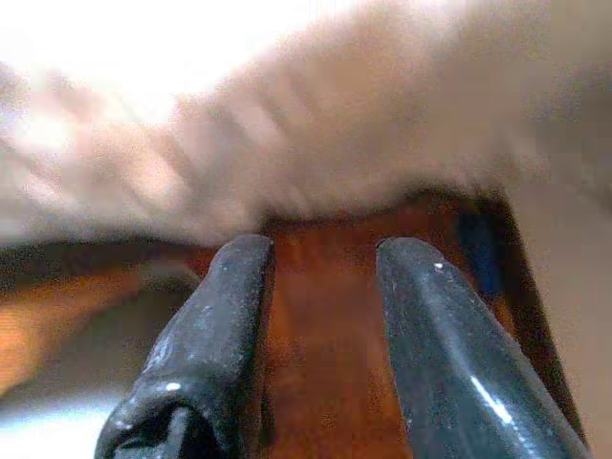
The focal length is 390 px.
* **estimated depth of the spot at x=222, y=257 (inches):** 3.0
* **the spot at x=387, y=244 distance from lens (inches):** 3.5
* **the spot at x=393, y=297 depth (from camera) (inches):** 3.3
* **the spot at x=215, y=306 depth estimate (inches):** 2.5
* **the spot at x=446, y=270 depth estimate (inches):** 2.9
